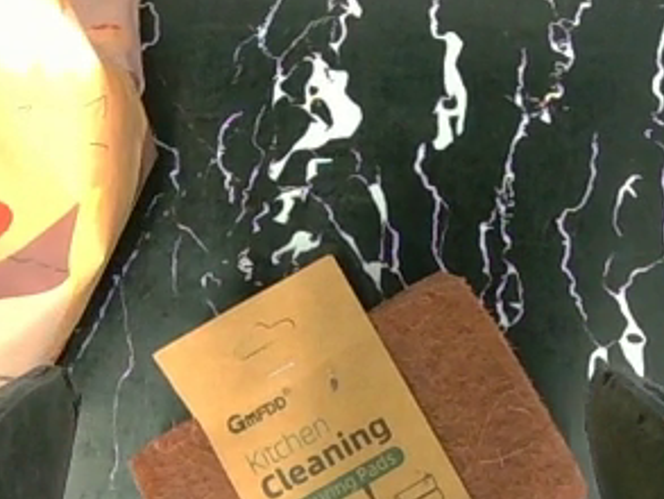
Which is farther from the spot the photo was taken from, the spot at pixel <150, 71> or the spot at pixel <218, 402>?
spot at pixel <150, 71>

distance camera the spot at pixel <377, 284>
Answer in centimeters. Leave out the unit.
39.1

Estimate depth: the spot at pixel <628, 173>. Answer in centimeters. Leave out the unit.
38.9

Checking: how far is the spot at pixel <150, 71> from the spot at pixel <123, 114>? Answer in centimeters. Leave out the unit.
9.2

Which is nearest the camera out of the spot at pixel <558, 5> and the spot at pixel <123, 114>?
spot at pixel <123, 114>

